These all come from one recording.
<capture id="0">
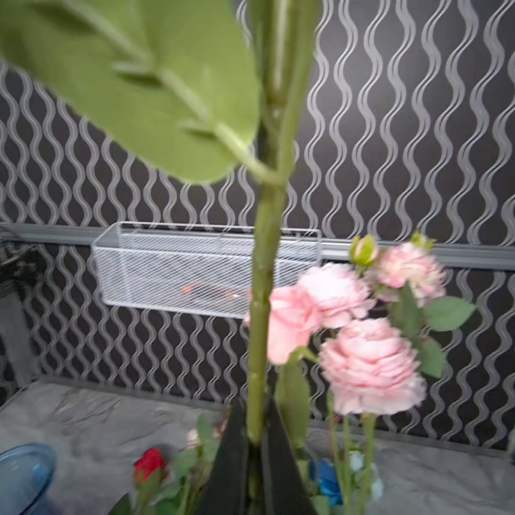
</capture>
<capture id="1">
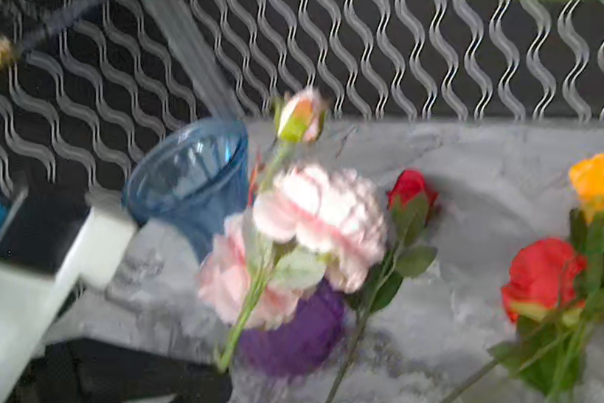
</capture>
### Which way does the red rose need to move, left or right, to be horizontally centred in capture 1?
left

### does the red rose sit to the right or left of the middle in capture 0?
left

